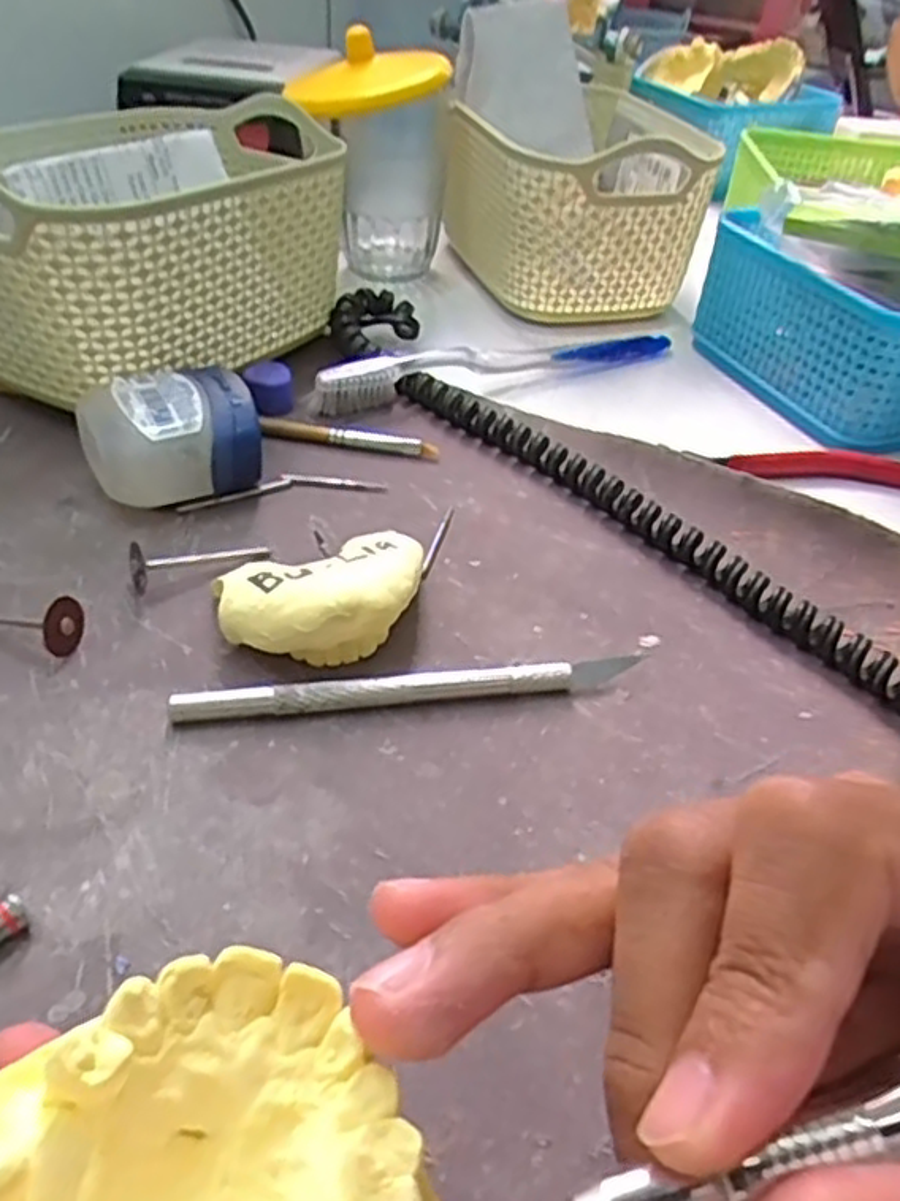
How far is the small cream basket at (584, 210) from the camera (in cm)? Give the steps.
Edge pixels: (443, 199), (711, 199)
Physical size parallel to the image plane: about 14.8 cm
Size in pixels = 711 - 443 = 268 px
Focal length: about 920 px
Depth = focal length * physical size / size in pixels = 920 * 14.8 / 268 = 50.8 cm
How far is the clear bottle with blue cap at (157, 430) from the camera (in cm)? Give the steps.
Edge pixels: (78, 435), (262, 435)
Physical size parallel to the image plane: about 6.7 cm
Size in pixels = 262 - 78 = 184 px
Depth = focal length * physical size / size in pixels = 920 * 6.7 / 184 = 33.5 cm
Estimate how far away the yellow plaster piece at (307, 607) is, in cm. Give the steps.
Edge pixels: (218, 630), (421, 581)
Physical size parallel to the image plane: about 6.3 cm
Size in pixels = sqrt((421 - 218)^2 + (630 - 581)^2) = 209 px
Depth = focal length * physical size / size in pixels = 920 * 6.3 / 209 = 27.7 cm
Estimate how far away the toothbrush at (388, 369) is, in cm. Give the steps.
Edge pixels: (312, 396), (662, 334)
Physical size parallel to the image plane: about 16.4 cm
Size in pixels = sqrt((662 - 312)^2 + (396 - 334)^2) = 355 px
Depth = focal length * physical size / size in pixels = 920 * 16.4 / 355 = 42.5 cm
